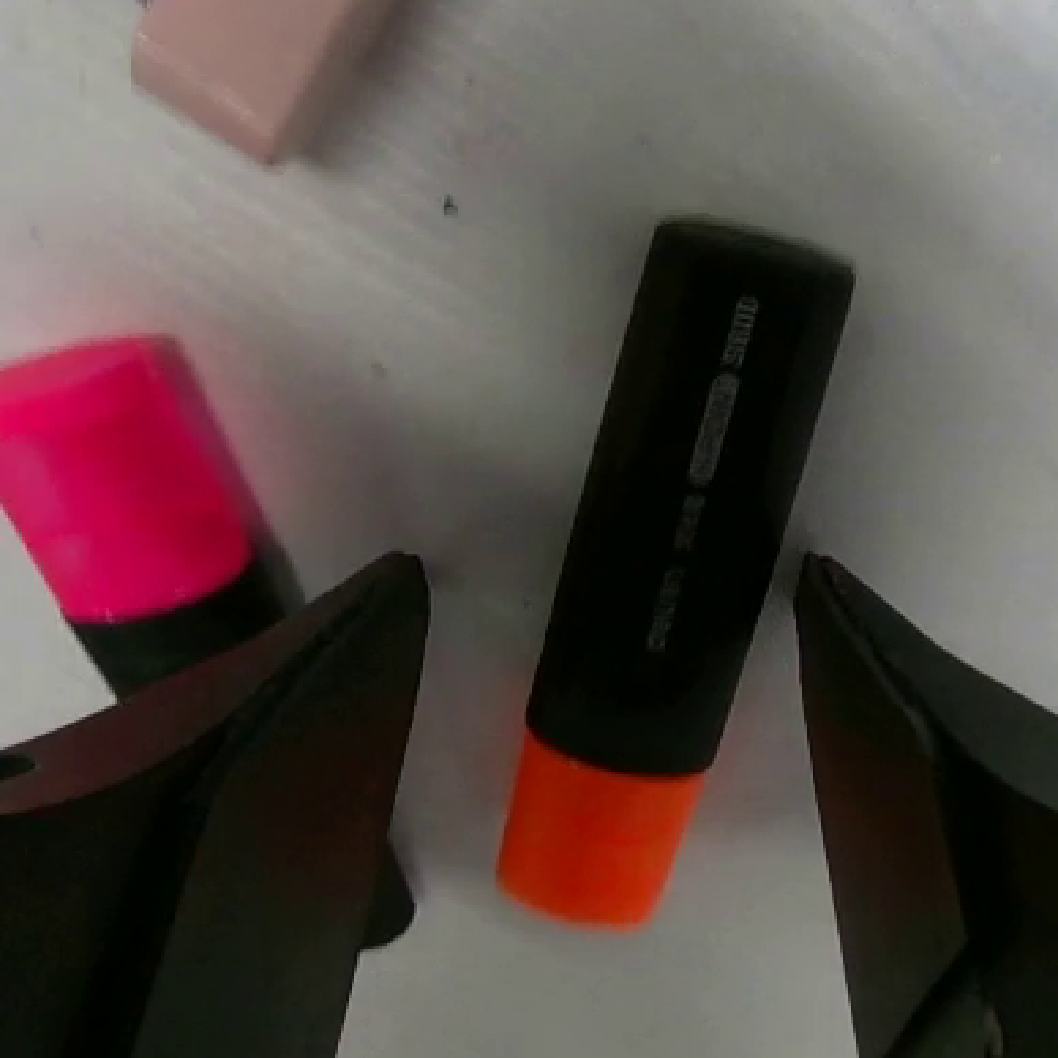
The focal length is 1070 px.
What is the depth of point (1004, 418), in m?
0.136
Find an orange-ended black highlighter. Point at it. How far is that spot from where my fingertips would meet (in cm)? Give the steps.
Where the fingertips would meet: pixel (610, 580), depth ~ 14.9 cm
Orange-ended black highlighter: pixel (743, 309), depth ~ 12.0 cm
Forward = object depth - fingertip depth = 12.0 - 14.9 = -2.9 cm
Right of the fingertips ~ 1.6 cm
Down from the fingertips ~ -3.3 cm
Total distance = sqrt(forward**2 + right**2 + down**2) = sqrt((-2.9)**2 + 1.6**2 + (-3.3)**2) = 4.7 cm
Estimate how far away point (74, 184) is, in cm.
12.7
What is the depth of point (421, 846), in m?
0.174
